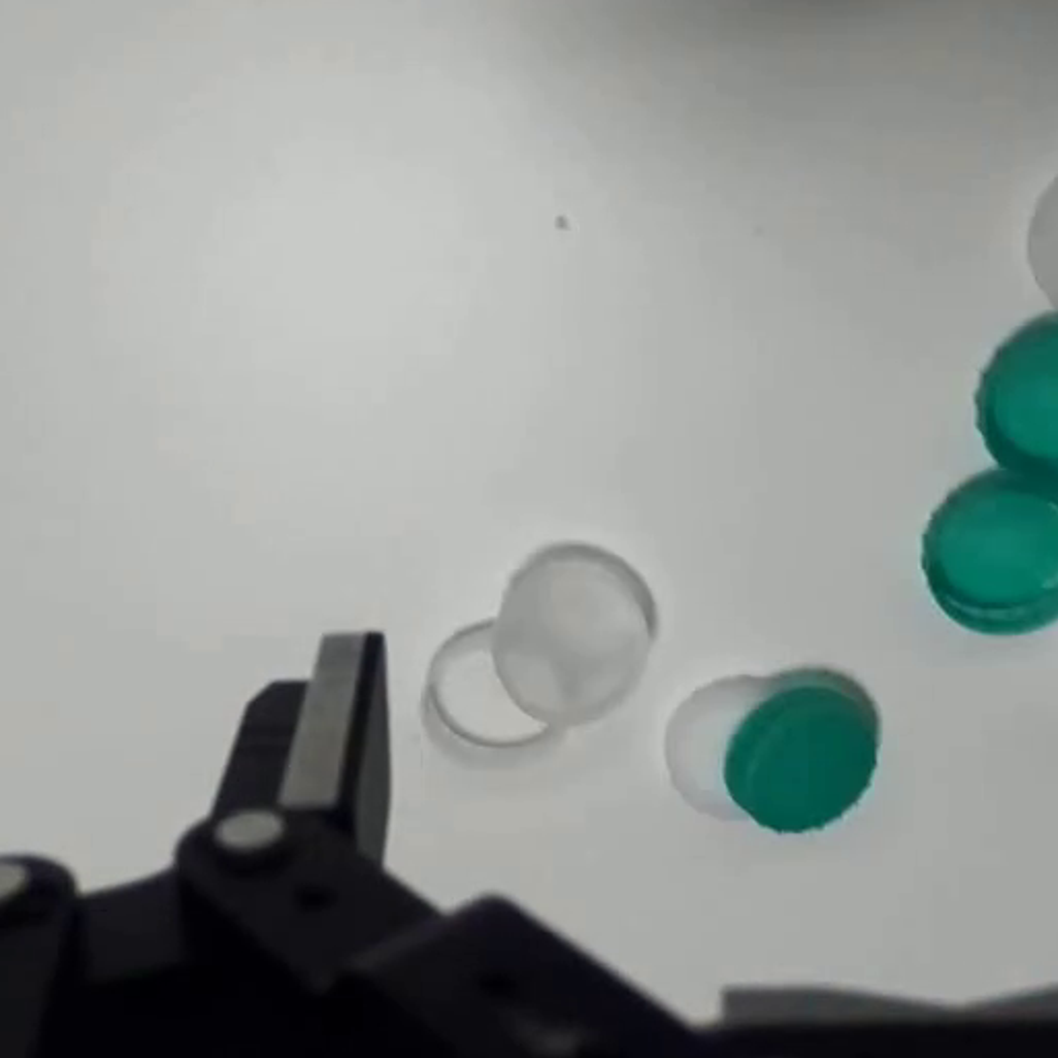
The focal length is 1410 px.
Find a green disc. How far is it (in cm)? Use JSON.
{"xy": [799, 764], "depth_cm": 36.7}
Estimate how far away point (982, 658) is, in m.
0.368
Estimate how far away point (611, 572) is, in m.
0.364
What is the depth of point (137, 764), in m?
0.401
